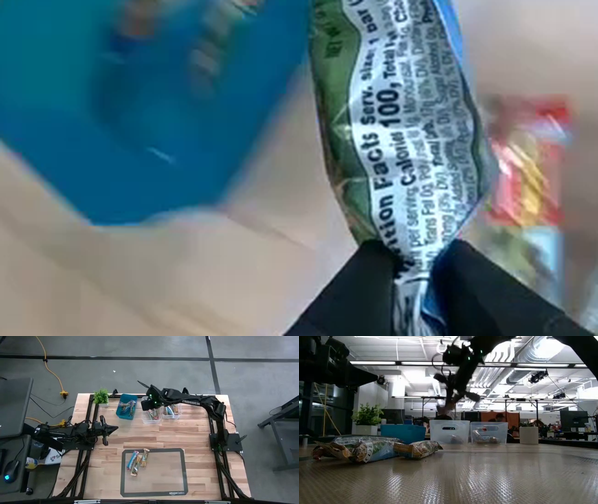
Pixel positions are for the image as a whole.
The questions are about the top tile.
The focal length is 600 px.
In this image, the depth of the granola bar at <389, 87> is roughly 0.095 metres.
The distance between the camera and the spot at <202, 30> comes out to 0.266 metres.
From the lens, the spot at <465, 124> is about 0.095 metres away.
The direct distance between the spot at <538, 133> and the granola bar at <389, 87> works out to 0.126 metres.
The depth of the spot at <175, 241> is 0.300 metres.
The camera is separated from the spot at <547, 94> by 0.225 metres.
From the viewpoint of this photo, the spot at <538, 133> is 0.200 metres away.
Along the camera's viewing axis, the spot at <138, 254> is 0.309 metres out.
